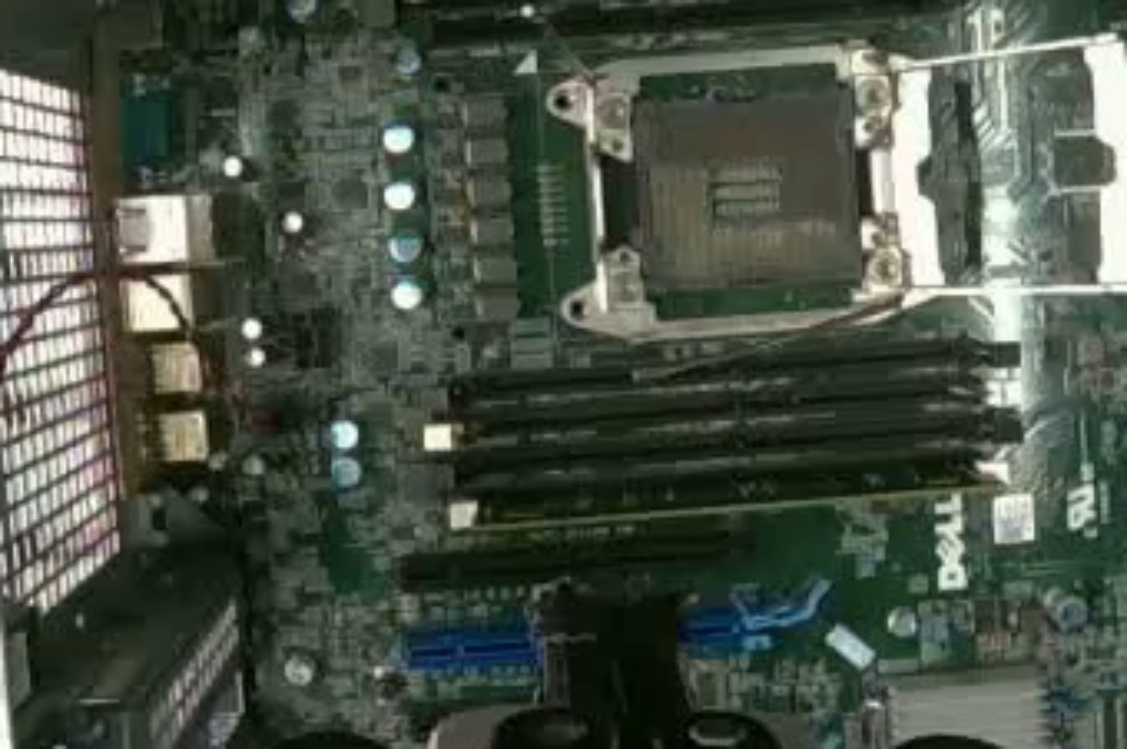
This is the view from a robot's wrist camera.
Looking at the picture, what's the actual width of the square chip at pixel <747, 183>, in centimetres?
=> I'd estimate 5.9 cm.
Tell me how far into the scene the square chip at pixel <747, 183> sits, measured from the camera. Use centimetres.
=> That's 35.0 cm.
